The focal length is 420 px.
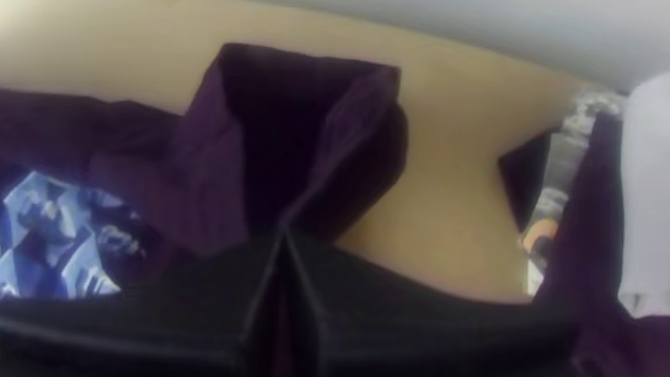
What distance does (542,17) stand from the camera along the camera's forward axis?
0.447 m

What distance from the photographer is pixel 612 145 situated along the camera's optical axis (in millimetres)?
243

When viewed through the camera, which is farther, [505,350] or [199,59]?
[199,59]

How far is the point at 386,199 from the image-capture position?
32.1 centimetres

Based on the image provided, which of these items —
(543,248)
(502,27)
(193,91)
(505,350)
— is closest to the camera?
(505,350)

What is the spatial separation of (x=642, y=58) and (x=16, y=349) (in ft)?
2.147

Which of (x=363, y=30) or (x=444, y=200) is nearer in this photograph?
(x=444, y=200)

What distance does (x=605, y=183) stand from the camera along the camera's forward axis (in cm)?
22.9

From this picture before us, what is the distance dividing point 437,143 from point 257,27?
20.5 centimetres

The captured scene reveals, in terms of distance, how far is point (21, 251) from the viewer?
26.9 cm

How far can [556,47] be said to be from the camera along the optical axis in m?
0.484

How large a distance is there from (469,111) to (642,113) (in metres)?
0.164

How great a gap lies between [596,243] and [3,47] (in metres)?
0.589

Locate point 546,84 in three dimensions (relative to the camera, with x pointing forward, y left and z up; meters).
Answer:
(0.383, -0.218, 0.098)

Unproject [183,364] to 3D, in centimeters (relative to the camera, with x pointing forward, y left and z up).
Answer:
(3.7, 1.4, -1.8)

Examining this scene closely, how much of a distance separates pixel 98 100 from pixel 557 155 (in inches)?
14.78

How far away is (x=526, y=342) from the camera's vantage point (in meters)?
0.042

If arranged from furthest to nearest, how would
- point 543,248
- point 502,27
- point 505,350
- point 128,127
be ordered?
1. point 502,27
2. point 128,127
3. point 543,248
4. point 505,350

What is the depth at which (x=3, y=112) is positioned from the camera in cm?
28.5

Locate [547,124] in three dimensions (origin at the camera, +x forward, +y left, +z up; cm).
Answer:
(36.2, -20.3, 5.4)

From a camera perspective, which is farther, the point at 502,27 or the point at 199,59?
the point at 502,27

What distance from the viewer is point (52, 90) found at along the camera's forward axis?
0.338m

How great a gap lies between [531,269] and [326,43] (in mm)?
270
